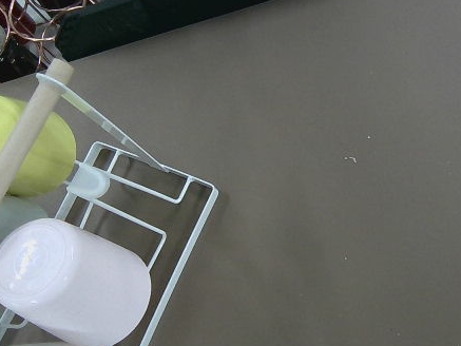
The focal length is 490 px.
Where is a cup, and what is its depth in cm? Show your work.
Location: (65, 279)
Opposite edges: (47, 331), (92, 234)
Span in the image = √((92 − 47)² + (331 − 234)²) = 107 px
Physical span ≈ 6.5 cm
Distance from the camera = focal length × physical span / span in the image = 490 × 6.5 / 107 = 29.8 cm
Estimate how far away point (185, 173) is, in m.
0.46
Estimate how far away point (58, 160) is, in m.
0.37
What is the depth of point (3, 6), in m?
0.53
